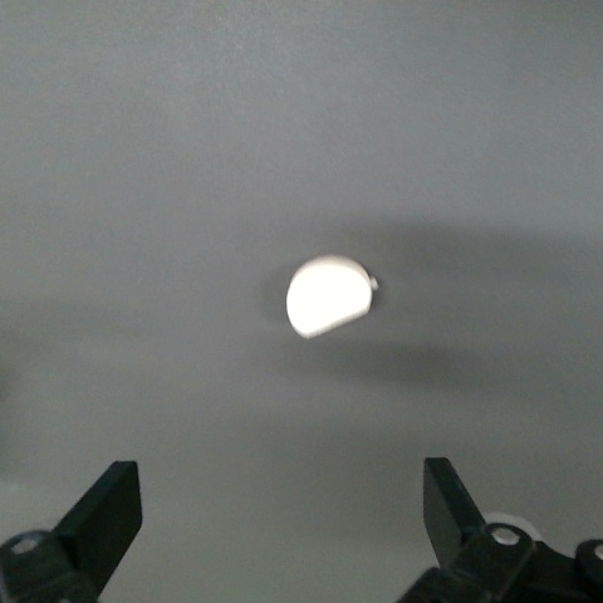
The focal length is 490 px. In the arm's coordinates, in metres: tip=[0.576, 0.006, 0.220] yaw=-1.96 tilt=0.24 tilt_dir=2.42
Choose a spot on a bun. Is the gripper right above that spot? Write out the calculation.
Bun: at (328, 297)
Going straight down, the gripper lands at: (321, 305)
Error right in the image ≈ 0.005 m
Error up in the image ≈ 0.005 m
Image right, in the arm's axes = (cos(yaw), sin(yaw)) = (cos(-1.96), sin(-1.96)) = (-0.379, -0.925)
Image up, in the arm's axes = (-sin(yaw), cos(yaw)) = (0.925, -0.379)
Move = error right * image right + error up * image up = 0.005 * (-0.379, -0.925) + 0.005 * (0.925, -0.379) = (0.003, -0.007) m
Target = tip + move = (0.576, 0.006) + (0.003, -0.007) = (0.579, -0.001) m
Length of the move = sqrt(0.003^2 + (-0.007)^2) = 0.008 m
Lined up (within 0.02 m)? 0.008 < 0.02, so yes
